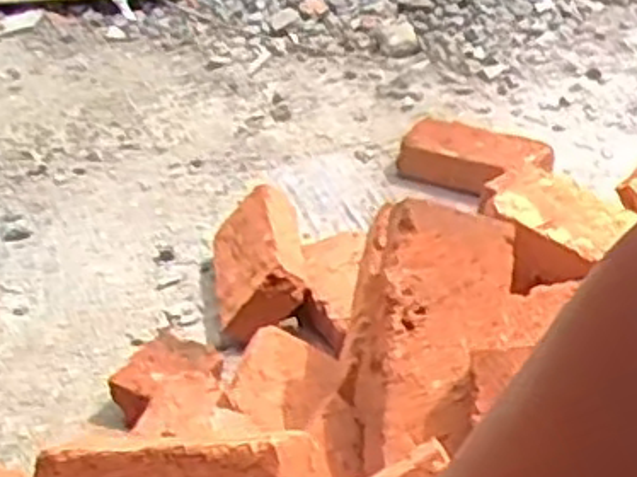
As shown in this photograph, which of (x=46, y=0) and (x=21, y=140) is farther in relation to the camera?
(x=46, y=0)

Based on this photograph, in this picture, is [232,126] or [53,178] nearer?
[53,178]

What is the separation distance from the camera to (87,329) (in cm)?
103.0

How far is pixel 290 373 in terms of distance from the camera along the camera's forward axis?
2.976 feet

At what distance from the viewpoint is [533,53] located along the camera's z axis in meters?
1.669

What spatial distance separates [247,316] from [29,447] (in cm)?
25.2

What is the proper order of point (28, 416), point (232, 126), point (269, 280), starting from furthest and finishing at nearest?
point (232, 126), point (269, 280), point (28, 416)

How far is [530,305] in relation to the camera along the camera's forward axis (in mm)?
858

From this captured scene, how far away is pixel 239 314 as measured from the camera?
1010 mm

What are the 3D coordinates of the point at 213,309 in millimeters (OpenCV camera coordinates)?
(-113, 76, 1064)

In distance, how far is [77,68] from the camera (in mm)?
1410

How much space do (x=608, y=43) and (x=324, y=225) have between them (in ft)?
2.577

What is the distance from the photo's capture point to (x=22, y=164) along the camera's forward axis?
49.36 inches

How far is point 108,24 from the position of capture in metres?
1.501

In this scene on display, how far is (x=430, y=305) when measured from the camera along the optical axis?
746 mm

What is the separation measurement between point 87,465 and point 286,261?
46.6 centimetres

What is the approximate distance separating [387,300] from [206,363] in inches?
11.21

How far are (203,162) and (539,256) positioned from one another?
581mm

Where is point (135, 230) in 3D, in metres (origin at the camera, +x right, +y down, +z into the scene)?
(-0.220, -0.009, 1.180)

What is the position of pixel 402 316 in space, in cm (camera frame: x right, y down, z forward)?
(6.3, 5.8, 73.9)

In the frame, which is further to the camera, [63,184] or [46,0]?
[46,0]

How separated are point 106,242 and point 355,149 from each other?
1.337 ft

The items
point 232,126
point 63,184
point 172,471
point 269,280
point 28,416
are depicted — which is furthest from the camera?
point 232,126
